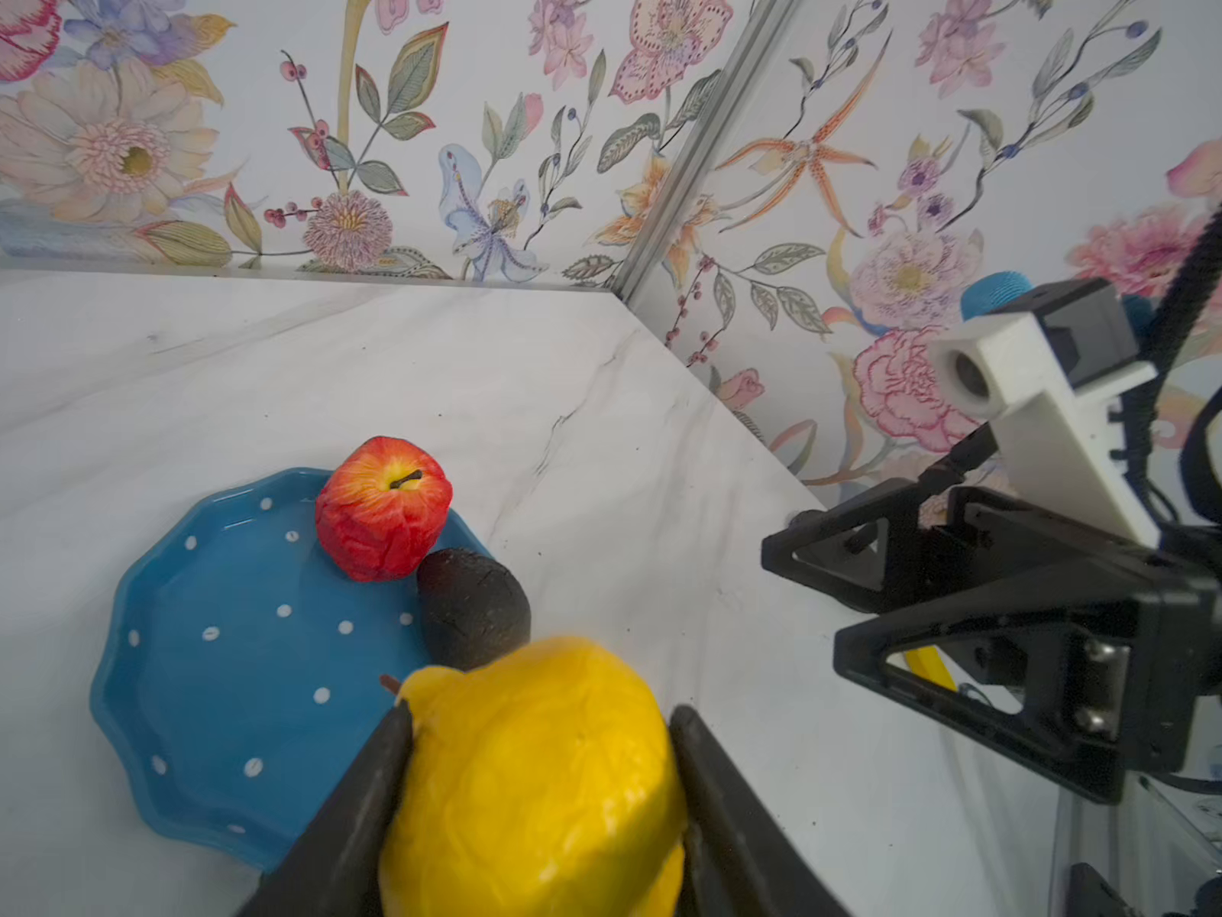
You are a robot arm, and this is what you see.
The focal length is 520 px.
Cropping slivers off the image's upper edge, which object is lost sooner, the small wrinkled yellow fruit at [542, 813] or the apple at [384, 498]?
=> The apple
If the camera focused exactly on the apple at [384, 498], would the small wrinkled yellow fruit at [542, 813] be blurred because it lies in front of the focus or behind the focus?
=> In front of the focus
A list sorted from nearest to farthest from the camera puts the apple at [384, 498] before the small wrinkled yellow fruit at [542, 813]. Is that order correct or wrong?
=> Wrong
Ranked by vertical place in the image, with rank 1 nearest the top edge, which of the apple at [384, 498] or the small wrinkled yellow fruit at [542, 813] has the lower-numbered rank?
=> The apple
